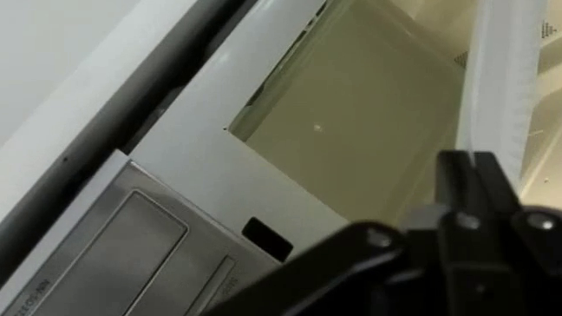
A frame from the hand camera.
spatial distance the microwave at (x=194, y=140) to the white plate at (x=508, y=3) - 7.7 in
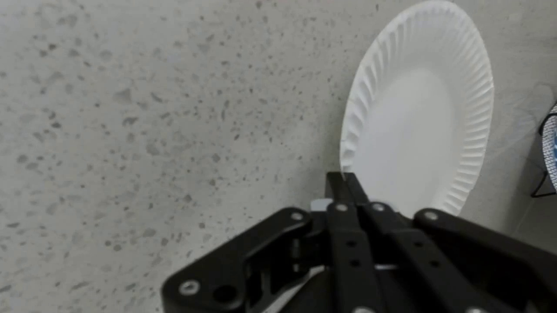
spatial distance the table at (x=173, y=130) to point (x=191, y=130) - 0.3 in
